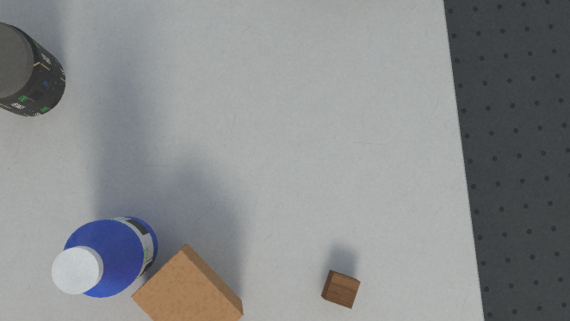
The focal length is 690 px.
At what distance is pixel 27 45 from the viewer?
0.567 m

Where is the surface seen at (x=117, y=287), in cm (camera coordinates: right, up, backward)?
(-12.8, -9.7, -53.0)

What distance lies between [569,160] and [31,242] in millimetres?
1121

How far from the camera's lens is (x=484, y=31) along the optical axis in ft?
4.672

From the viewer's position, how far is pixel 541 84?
1.427 meters

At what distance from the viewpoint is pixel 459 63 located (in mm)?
1416

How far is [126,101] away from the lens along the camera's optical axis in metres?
0.687

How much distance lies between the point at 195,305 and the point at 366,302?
0.620 feet

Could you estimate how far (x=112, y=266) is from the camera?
499 millimetres

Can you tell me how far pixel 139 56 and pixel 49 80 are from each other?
0.102 meters

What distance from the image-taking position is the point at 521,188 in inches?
55.57

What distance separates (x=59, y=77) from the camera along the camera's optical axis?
65.4cm

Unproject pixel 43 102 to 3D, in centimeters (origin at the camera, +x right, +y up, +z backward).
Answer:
(-22.2, 5.3, -63.9)

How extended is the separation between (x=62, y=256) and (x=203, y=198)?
0.248m
